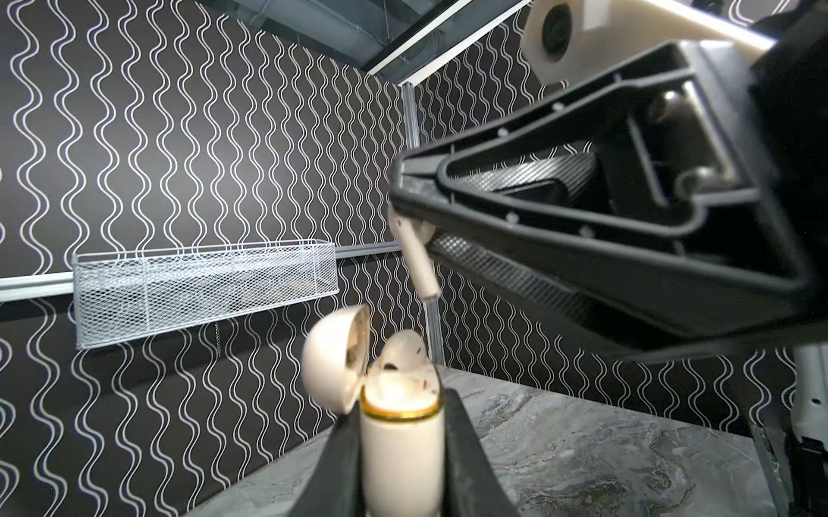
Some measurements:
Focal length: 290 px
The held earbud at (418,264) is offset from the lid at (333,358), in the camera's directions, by 0.023 metres right, 0.023 metres up and 0.003 metres forward.
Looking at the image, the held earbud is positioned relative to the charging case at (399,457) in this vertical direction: up.
